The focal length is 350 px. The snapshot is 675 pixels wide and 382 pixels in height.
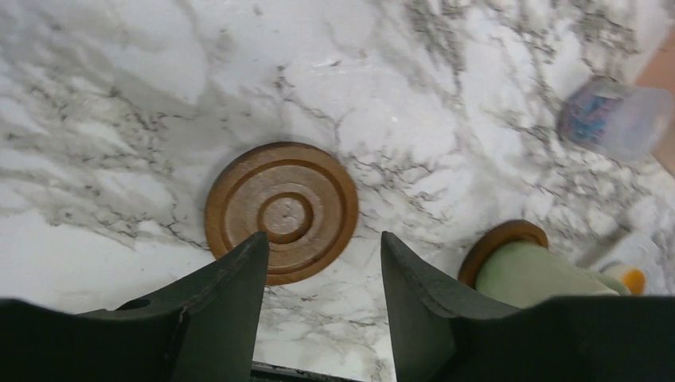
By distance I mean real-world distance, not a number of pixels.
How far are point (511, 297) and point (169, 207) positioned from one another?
284mm

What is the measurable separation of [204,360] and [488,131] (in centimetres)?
27.7

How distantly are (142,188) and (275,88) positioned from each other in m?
0.102

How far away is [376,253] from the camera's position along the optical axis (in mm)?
300

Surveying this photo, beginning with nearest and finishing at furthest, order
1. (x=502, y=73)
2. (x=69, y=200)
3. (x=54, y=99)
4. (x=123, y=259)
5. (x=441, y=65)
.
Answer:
(x=54, y=99)
(x=69, y=200)
(x=123, y=259)
(x=441, y=65)
(x=502, y=73)

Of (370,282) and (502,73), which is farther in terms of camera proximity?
(370,282)

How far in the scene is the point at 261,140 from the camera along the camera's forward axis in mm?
224

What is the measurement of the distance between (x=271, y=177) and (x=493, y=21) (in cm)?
19.4

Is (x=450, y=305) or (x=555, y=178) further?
(x=555, y=178)

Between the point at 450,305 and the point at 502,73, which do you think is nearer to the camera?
the point at 450,305

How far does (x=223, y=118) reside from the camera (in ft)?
0.689

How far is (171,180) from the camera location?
0.702 feet

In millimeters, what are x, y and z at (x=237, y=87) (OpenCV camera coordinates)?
(-62, -64, 206)

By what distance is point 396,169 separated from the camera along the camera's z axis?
0.886 feet

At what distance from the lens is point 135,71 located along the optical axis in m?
0.184

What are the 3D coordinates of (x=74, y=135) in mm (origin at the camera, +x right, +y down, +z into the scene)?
(-146, -33, 187)

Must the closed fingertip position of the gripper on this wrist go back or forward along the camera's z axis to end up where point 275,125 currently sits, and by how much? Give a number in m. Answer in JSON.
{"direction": "forward", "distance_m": 0.074}

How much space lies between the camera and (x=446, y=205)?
305 millimetres

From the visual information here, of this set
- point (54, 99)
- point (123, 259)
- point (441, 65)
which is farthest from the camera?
point (441, 65)

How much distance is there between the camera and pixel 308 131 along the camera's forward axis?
0.233 meters

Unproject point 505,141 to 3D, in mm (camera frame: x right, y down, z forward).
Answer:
(143, -47, 299)

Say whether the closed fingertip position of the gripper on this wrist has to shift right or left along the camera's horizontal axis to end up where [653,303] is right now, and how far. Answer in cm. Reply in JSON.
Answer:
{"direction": "right", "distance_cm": 3.9}

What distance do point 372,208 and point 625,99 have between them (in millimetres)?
213

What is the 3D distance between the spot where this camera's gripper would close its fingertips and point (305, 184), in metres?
0.095

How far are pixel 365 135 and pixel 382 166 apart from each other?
0.098 feet

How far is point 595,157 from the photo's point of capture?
0.351 m

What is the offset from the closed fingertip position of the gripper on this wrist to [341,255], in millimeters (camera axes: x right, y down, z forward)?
(7, 32, 138)
